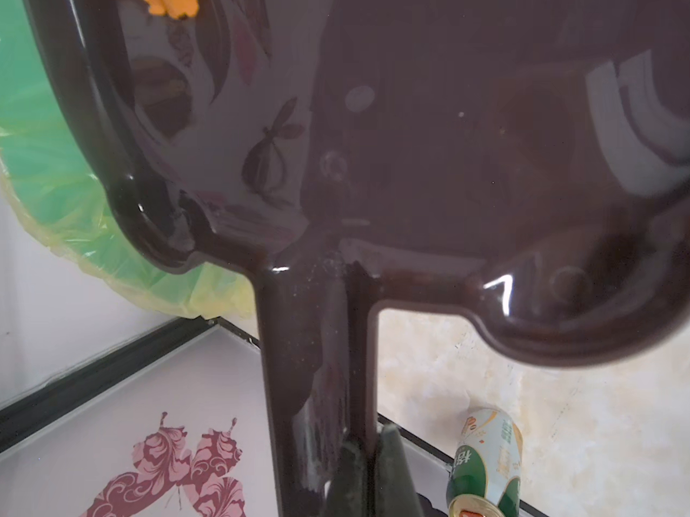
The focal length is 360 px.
1. What distance separates the surface at x=130, y=321 from the camera, in cm? Roughly is fine. Just the number.
55
2. Depth estimate for the surface at x=457, y=160, please. Use cm. Roughly is fine. Just the number.
7
3. I want to know how far the surface at x=301, y=293 is from the camera. Use cm. Roughly is fine. Just the number.
9
4. Looking at this photo, what's the depth of the surface at x=88, y=232, in cm? Roughly is fine. Just the number.
24
5. Distance from the surface at x=130, y=321 to the surface at x=414, y=433, in cm? Roughly is fine. Just the number.
43
6. For the surface at x=414, y=433 and the surface at x=346, y=101, how much farther from the camera is the first, in cm? Roughly is fine. Just the number.
40
7. Please determine how far apart the surface at x=88, y=232 and the surface at x=457, y=160 are. Use cm. Roughly is fine. Just the number.
25
